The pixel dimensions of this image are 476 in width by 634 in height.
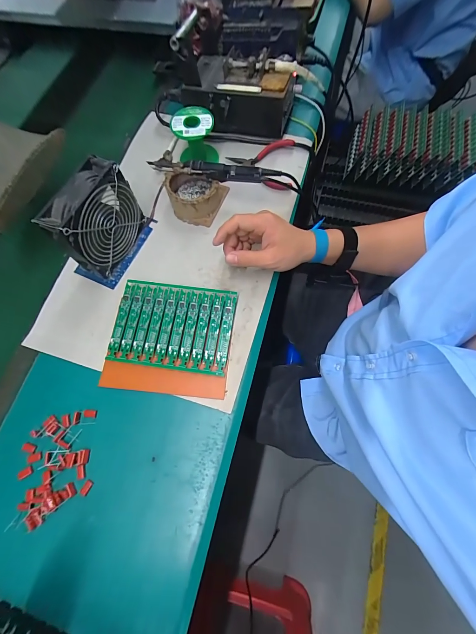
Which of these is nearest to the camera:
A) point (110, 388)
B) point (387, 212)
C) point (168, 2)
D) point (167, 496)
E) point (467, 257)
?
point (467, 257)

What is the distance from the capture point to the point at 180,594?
1.013ft

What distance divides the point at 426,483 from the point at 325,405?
0.29 m

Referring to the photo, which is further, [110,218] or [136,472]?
[110,218]

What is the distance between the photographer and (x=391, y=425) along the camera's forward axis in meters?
0.29

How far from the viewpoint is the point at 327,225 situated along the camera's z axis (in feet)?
2.54

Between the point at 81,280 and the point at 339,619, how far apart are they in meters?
1.43

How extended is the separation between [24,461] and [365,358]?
45.6cm

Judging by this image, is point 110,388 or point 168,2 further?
point 168,2

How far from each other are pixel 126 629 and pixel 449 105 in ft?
4.99

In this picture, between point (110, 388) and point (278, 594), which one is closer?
point (110, 388)

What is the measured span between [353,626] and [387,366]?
128.7 cm

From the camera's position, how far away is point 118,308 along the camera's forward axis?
0.41 m

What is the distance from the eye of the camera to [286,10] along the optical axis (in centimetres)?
49.0

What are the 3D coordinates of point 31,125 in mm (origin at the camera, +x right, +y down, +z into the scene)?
(-442, -412, 601)

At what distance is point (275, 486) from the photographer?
96.7 centimetres

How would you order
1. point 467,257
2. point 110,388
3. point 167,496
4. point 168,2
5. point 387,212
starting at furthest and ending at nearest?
point 387,212, point 168,2, point 110,388, point 167,496, point 467,257

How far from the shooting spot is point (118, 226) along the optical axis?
0.40 metres

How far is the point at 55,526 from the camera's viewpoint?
1.075ft

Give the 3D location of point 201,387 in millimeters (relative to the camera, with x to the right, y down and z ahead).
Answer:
(-48, 93, 371)

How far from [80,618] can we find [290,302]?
1.846ft

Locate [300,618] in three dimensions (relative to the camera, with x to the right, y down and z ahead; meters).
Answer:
(0.168, 0.816, 0.757)

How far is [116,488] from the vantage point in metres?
0.34
